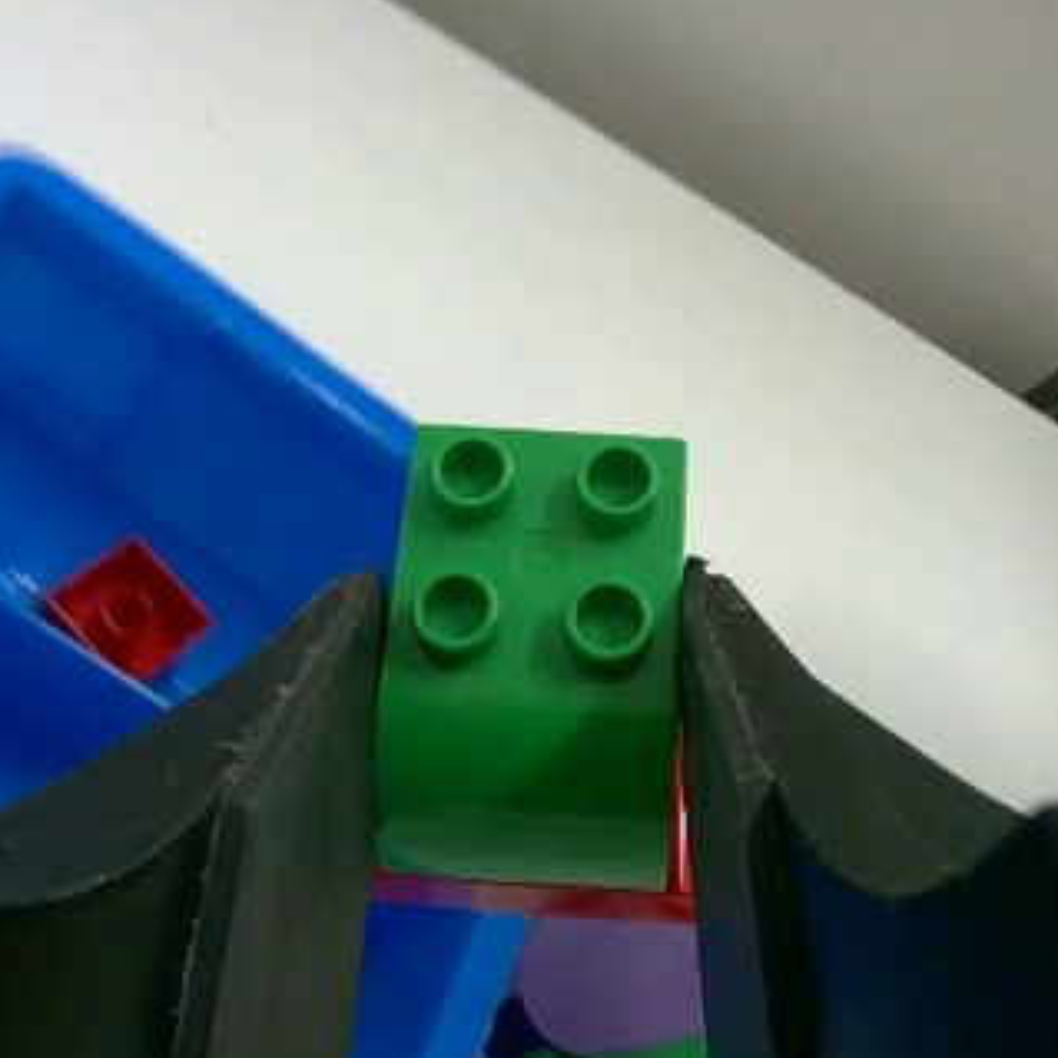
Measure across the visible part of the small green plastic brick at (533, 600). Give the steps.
Real size ≈ 4.9 cm
Endpoints: (519, 879), (542, 432)
Size in pixels = sqrt((542 - 519)^2 + (879 - 432)^2) = 448 px
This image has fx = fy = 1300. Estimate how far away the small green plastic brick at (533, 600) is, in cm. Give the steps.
Distance from the camera = focal length * real size / size in pixels = 1300 * 4.9 / 448 = 14.2 cm
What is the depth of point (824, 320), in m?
0.631
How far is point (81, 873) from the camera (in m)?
0.067
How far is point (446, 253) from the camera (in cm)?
50.4
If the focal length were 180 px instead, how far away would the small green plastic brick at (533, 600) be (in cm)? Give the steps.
Distance from the camera = focal length * real size / size in pixels = 180 * 4.9 / 448 = 2.0 cm
